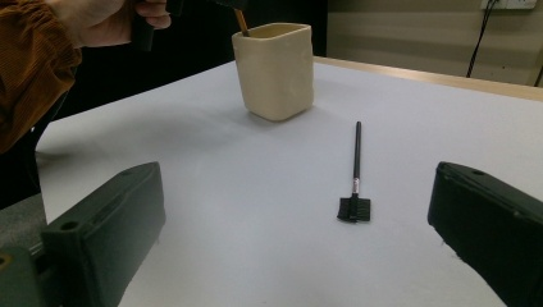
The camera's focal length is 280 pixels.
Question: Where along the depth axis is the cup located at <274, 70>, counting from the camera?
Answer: 332 mm.

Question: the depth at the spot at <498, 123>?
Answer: Depth: 304 mm.

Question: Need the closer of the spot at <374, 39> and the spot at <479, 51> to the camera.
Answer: The spot at <479, 51>, it seems.

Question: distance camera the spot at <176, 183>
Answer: Roughly 293 mm from the viewpoint.

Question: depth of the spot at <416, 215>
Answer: About 215 mm from the camera.

